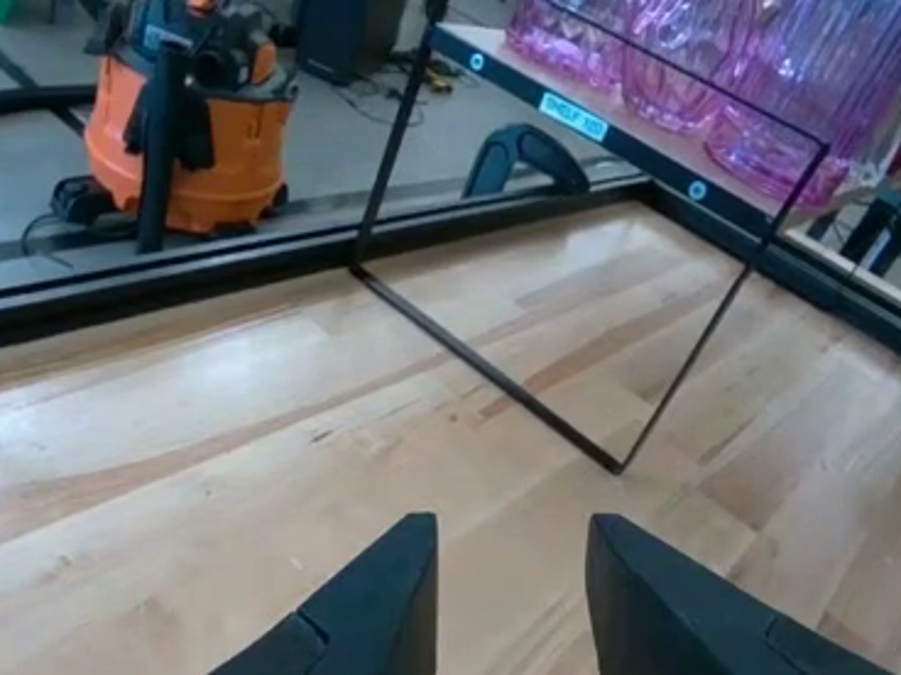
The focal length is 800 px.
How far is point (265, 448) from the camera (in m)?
0.335
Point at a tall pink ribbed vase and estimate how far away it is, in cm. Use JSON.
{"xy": [828, 64], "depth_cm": 32.8}
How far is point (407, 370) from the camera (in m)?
0.416
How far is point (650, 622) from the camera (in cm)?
8.1
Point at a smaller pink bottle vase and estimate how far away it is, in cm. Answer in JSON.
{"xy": [716, 11], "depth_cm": 35.1}
